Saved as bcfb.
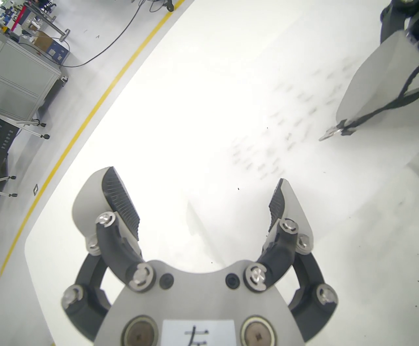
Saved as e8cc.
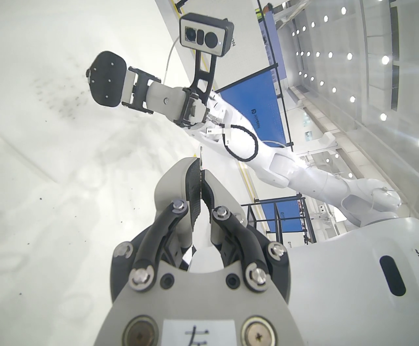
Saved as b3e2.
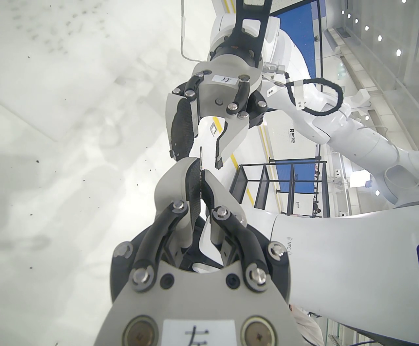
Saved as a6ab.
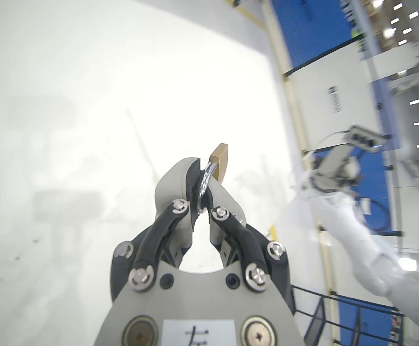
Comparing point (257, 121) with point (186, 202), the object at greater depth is point (257, 121).
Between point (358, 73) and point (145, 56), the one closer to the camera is point (145, 56).
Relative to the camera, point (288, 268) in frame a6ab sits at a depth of 6.9 centimetres.
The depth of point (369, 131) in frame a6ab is 28.4 centimetres.
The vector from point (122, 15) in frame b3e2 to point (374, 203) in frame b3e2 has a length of 608.8 centimetres.
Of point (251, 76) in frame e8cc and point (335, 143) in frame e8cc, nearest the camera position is point (251, 76) in frame e8cc.
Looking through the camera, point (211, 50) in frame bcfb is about 24.2 centimetres away.
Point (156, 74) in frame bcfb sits 27.9 centimetres from the camera.
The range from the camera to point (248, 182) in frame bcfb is 18.1 centimetres.
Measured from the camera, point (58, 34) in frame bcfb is 271.1 centimetres away.
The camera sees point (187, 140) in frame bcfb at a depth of 22.3 centimetres.
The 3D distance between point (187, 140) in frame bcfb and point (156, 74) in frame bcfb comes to 15.7 centimetres.
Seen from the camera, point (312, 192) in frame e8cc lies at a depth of 45.4 centimetres.
